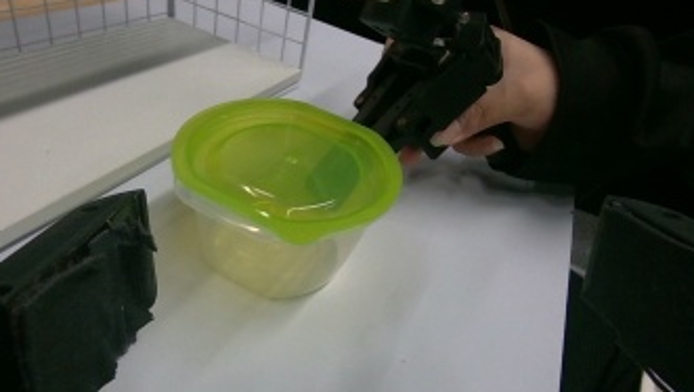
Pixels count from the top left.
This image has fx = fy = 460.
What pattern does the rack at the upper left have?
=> A wire grid.
I'm trying to figure out if point (145, 30) or the tub at pixel (288, 181) is closer to the camera. Which? Reply in plain English.
=> Closer: the tub at pixel (288, 181)
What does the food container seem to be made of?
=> It seems to be made of plastic.
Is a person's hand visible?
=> Yes, a hand is visible at the upper right.
